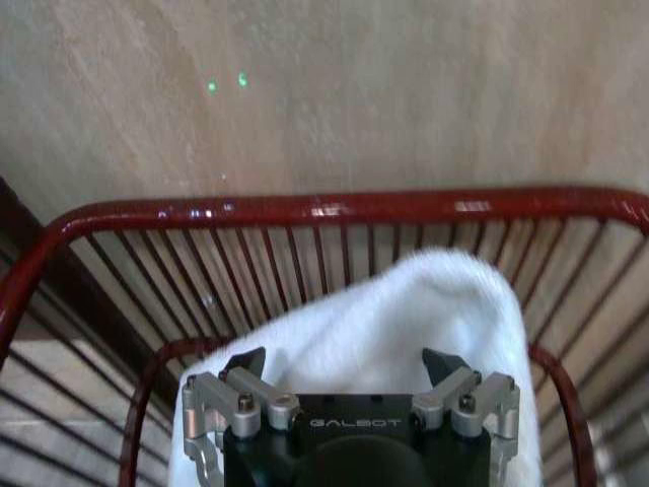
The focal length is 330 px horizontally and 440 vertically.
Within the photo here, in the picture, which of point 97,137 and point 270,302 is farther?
point 270,302

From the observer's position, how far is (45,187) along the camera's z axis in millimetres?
240

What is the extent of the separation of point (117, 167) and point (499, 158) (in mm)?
247

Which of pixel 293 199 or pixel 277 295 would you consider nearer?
pixel 293 199

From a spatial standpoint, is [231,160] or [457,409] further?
[231,160]

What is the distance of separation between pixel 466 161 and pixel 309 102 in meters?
0.097

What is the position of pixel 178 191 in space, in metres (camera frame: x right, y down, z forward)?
(-0.106, -0.030, 0.231)

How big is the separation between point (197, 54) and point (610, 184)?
0.799 feet

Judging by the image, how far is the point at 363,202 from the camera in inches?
8.20

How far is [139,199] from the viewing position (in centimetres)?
23.9

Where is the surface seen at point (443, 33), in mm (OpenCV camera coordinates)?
(54, -76, 155)

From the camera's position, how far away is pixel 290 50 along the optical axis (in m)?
0.164

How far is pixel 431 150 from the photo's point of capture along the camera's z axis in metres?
0.195

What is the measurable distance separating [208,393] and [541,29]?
0.632 ft

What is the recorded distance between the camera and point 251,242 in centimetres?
24.6

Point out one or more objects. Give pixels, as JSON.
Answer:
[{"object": "towel", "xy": [406, 314]}]

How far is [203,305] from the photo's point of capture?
11.85 inches

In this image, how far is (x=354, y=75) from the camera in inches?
6.69
